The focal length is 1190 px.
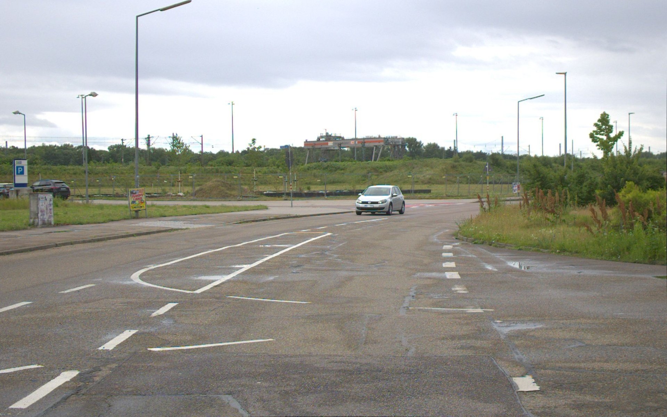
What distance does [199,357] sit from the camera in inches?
436

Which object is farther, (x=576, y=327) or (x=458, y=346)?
(x=576, y=327)

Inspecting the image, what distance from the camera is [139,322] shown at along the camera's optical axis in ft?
44.7

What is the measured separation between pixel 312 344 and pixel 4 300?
243 inches

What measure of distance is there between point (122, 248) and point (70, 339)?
1582 cm

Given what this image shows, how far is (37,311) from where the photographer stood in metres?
14.8

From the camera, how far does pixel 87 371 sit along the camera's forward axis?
10.1m

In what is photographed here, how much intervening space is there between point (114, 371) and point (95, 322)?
11.8 feet

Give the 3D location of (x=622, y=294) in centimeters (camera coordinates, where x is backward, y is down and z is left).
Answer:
(-1757, 133, -430)

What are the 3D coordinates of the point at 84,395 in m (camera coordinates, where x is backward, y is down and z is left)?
(-8.96, 1.43, 1.86)

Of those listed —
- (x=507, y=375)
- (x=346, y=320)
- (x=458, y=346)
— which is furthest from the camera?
(x=346, y=320)

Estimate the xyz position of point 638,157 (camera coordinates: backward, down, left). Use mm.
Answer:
(-49234, -1934, -12704)

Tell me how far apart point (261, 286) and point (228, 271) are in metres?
3.16

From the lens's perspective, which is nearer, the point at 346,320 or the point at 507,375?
the point at 507,375

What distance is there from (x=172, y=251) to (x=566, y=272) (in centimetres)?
924

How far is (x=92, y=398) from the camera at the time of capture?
8.94m

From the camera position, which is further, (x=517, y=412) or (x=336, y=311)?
(x=336, y=311)

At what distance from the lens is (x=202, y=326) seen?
43.9ft

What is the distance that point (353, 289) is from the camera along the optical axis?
1832cm

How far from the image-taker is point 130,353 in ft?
36.5

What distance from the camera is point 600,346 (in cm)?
1182

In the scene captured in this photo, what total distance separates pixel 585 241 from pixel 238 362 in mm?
19018

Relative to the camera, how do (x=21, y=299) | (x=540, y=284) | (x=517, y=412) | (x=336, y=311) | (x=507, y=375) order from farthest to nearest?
(x=540, y=284) > (x=21, y=299) > (x=336, y=311) > (x=507, y=375) > (x=517, y=412)
